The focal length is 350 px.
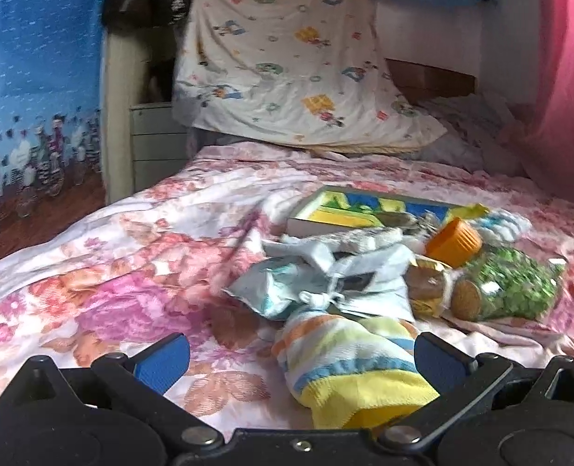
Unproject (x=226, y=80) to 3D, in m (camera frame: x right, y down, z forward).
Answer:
(-0.258, -0.640, 1.337)

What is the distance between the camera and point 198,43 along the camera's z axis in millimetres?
1382

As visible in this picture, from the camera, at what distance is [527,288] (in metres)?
0.315

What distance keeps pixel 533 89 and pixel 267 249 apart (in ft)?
5.884

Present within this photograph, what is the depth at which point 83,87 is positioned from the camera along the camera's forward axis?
1.077m

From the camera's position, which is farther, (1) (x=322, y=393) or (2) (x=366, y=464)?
(1) (x=322, y=393)

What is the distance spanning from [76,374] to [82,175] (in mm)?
1357

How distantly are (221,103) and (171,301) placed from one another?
1.094m

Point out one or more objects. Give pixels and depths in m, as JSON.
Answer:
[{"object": "yellow cuff", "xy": [360, 394], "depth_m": 0.176}, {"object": "grey-white face mask", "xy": [326, 285], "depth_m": 0.276}, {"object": "patterned sheet", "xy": [298, 71], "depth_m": 1.476}]

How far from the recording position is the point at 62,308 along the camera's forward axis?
11.13 inches

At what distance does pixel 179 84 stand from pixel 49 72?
581 millimetres

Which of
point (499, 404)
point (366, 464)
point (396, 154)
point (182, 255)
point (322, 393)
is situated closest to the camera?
point (366, 464)

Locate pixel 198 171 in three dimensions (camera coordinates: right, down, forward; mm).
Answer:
(-273, -189, 1032)

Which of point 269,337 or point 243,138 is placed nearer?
point 269,337

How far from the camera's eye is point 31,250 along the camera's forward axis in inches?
14.84

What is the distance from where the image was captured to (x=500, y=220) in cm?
49.9

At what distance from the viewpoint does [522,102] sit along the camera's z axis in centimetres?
143.8

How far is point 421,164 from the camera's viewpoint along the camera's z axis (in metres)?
1.248
